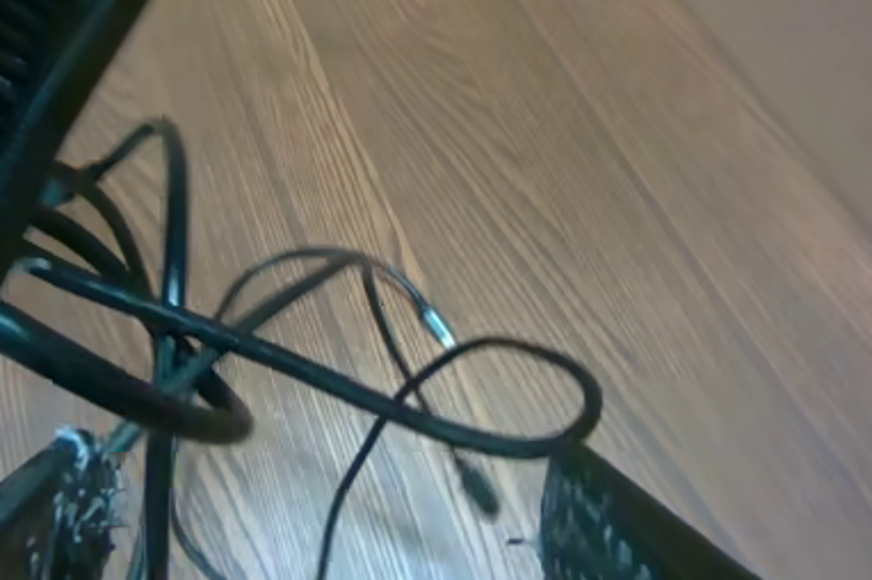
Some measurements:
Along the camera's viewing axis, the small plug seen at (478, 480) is 473 mm out.
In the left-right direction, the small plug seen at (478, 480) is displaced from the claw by 87 mm right.
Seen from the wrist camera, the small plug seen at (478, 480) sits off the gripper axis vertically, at 287 mm down.
